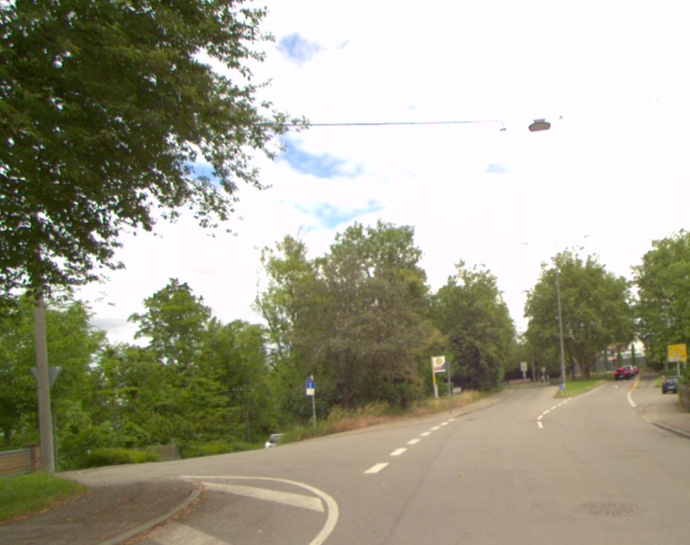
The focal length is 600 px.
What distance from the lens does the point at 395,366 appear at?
30977 millimetres

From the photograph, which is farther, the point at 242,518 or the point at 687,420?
the point at 687,420

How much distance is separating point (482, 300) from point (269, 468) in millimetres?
40969

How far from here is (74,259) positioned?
9499 millimetres

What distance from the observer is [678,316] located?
70185 mm

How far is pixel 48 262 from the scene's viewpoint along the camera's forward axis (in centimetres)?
951

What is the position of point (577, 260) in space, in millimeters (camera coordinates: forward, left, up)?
(77399, -30909, 1881)

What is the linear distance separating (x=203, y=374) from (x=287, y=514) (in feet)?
170

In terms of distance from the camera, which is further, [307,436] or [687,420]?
[307,436]

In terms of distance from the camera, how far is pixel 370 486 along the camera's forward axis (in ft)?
33.1

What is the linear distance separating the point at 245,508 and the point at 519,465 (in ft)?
22.9

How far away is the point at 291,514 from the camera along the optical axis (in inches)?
325

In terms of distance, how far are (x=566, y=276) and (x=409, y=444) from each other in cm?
6458

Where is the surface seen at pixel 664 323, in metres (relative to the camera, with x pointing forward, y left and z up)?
(69.30, -39.59, -5.75)

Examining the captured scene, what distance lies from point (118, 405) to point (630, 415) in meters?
41.0

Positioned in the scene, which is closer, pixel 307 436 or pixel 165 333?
pixel 307 436

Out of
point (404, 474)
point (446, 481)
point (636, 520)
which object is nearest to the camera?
point (636, 520)

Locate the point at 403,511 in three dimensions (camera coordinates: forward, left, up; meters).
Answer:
(7.78, -0.78, -3.23)

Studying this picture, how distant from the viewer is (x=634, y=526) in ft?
22.7

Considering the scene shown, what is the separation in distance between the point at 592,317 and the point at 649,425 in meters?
51.2

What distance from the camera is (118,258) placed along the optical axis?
9714 millimetres

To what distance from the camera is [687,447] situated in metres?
14.6

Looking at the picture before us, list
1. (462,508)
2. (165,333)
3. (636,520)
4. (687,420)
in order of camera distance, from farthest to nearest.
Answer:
(165,333) → (687,420) → (462,508) → (636,520)
